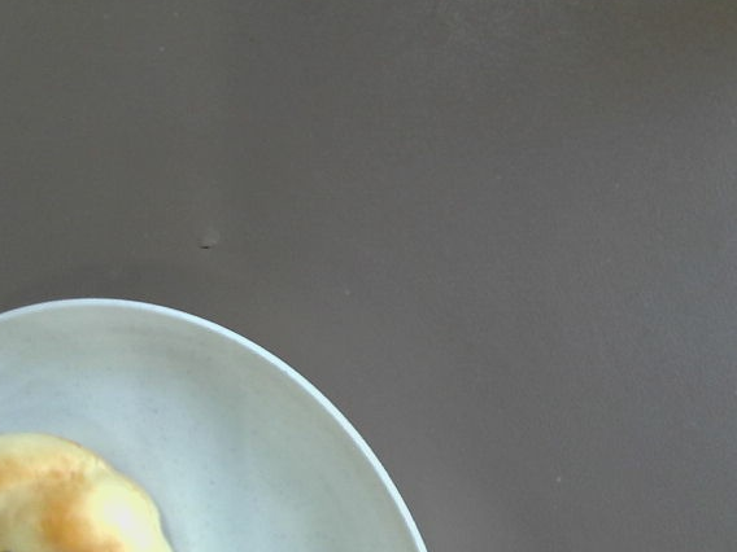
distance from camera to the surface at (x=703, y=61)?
164 mm.
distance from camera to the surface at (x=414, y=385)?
172 mm.
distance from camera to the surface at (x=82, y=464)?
167 mm.
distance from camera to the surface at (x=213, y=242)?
184 mm.
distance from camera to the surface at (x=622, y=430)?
163 mm.
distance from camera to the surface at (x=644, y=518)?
161 mm.
